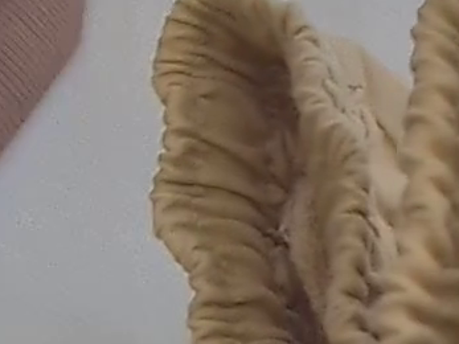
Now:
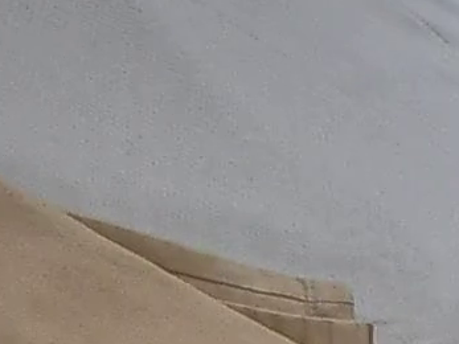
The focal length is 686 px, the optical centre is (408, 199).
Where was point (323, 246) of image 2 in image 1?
out of view
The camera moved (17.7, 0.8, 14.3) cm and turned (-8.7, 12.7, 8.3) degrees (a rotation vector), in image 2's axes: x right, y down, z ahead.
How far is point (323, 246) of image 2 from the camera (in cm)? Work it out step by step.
In image 1: out of view, so can't triangulate
Depth by eye ≈ 32.6 cm
